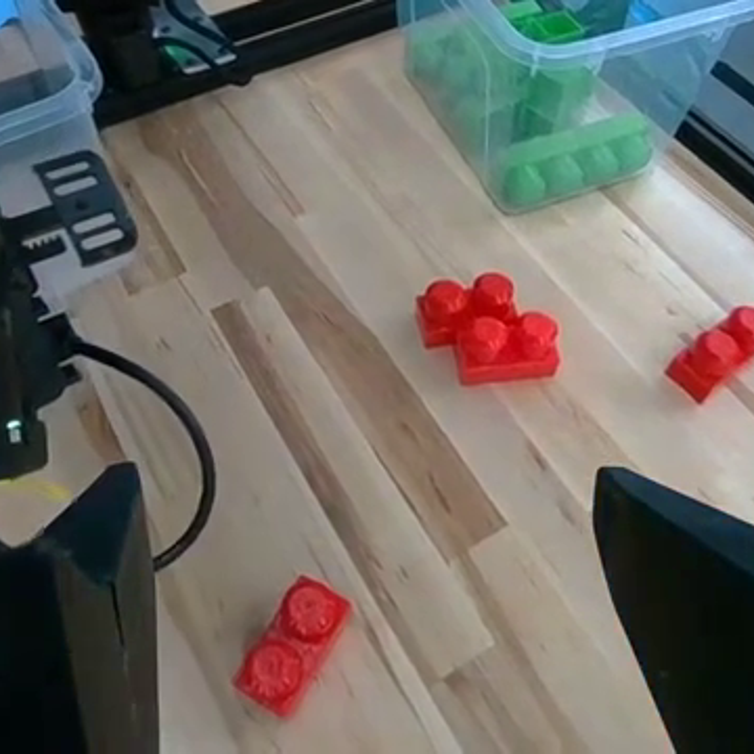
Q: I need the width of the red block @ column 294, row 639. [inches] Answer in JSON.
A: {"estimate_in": 1.3}
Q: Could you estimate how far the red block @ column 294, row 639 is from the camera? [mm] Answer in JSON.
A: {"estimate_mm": 334}
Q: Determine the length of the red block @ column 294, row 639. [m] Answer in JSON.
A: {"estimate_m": 0.061}
